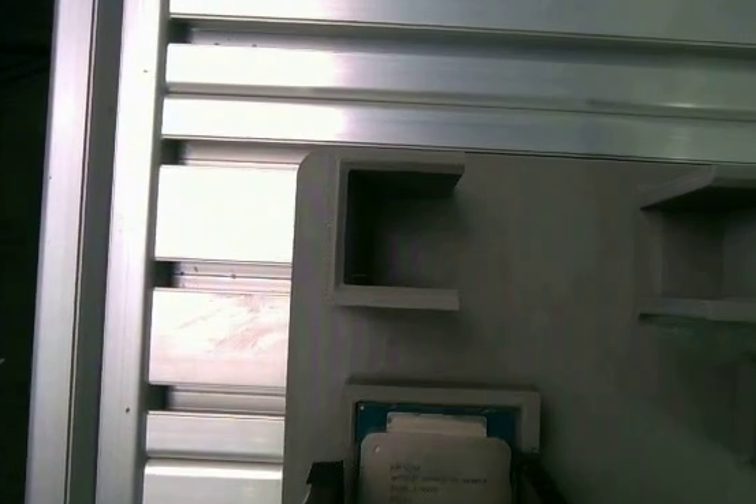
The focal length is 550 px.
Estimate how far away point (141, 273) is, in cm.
17.4
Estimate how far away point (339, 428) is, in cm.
16.5
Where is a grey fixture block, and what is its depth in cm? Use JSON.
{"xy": [741, 236], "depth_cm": 15.9}
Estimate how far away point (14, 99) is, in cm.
100.1
